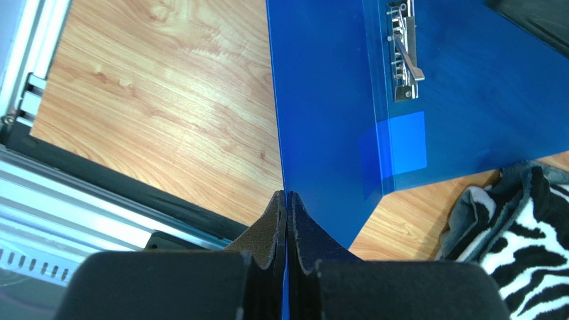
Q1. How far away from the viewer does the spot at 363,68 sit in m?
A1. Roughly 0.284m

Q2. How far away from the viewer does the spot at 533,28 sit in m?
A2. Roughly 0.169m

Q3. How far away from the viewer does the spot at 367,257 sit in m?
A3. Roughly 0.387m

